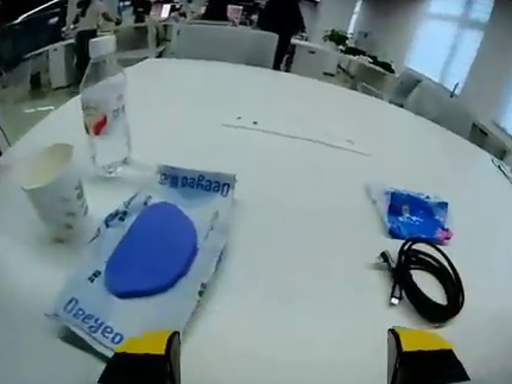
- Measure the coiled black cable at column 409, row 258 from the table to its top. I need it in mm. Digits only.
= 19
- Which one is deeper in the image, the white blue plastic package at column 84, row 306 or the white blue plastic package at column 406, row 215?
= white blue plastic package at column 406, row 215
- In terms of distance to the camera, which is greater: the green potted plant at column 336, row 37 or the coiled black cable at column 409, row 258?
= green potted plant
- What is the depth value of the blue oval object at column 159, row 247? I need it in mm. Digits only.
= 207
